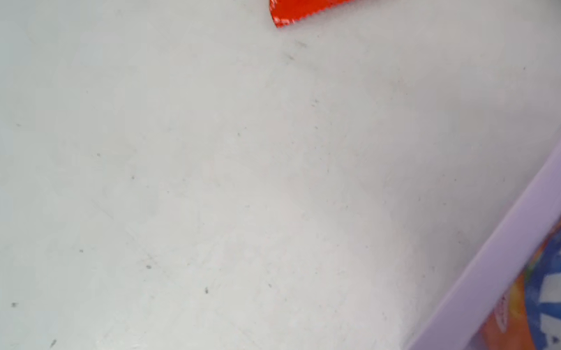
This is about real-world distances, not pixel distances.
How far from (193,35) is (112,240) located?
0.094 meters

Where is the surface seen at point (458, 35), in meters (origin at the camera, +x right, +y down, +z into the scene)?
(0.083, -0.061, 0.207)

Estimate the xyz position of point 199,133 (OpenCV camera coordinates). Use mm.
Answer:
(-34, -18, 221)

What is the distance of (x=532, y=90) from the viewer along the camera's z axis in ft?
0.649

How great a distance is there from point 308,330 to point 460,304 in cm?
9.9

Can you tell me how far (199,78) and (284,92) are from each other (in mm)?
40

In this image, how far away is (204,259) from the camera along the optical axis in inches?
8.40

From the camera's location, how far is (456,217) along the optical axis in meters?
0.197

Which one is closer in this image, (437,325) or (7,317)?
(437,325)

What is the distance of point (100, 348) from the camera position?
21.6cm

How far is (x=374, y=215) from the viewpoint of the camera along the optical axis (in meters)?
0.203

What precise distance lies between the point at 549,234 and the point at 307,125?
0.117m

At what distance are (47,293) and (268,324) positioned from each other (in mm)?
97

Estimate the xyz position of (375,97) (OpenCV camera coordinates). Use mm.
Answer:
(44, -33, 210)

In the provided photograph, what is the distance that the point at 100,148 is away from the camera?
0.747ft

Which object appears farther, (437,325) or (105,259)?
(105,259)

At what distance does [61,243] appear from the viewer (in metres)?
0.225

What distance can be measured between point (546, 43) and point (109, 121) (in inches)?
8.00

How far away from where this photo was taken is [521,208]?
11.4 cm

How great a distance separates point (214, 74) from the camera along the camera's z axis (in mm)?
224
